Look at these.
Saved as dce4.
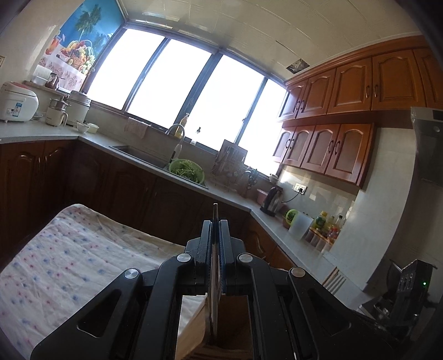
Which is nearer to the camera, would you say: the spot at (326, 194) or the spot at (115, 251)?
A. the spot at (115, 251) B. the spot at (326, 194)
A
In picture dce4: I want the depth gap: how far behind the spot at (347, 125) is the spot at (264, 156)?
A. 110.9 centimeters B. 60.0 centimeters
A
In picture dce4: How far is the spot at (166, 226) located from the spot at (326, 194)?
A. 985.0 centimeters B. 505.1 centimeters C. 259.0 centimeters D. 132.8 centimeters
D
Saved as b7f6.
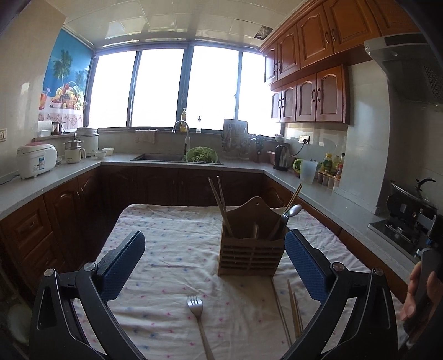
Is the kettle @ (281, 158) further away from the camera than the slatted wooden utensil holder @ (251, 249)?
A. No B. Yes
B
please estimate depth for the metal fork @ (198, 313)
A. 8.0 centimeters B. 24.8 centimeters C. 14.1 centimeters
B
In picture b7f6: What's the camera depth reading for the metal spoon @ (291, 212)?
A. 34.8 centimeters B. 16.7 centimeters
A
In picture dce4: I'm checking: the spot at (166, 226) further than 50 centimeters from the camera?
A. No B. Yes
B
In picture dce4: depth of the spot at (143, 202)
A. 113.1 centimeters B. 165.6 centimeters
A
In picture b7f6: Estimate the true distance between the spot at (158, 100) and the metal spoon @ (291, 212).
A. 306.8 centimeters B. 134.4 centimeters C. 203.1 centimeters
C
